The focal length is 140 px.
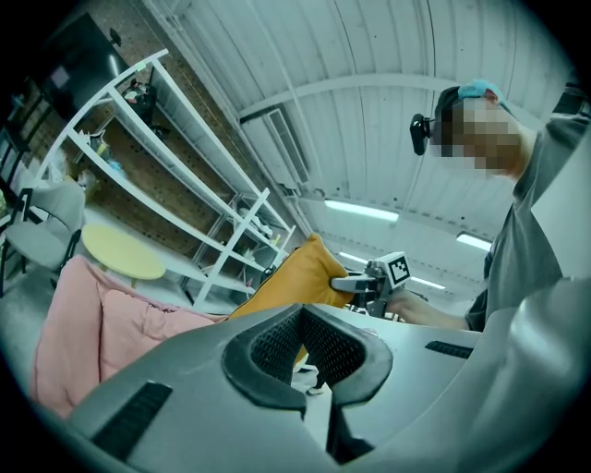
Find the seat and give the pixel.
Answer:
(84, 333)

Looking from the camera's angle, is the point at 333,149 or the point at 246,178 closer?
the point at 246,178

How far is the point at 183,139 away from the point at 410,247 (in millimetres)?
4686

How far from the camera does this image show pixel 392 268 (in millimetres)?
275

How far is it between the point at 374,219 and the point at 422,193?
1198 millimetres

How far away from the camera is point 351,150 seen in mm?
1687

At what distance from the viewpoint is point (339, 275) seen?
0.29 meters

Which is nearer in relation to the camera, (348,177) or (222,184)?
(222,184)

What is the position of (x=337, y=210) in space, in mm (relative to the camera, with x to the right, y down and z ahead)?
(883, -578, 3132)

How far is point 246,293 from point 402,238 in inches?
138.35

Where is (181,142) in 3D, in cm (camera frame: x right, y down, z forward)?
(-147.5, -116.1, 124.6)

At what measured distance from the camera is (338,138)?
5.292 feet

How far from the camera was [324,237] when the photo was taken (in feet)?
15.38

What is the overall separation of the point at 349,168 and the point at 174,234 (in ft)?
8.90

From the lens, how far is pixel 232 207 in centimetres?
203.6

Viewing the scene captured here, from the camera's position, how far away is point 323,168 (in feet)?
7.33

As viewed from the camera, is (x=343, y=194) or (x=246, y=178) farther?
(x=343, y=194)

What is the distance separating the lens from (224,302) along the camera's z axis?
2.09 metres
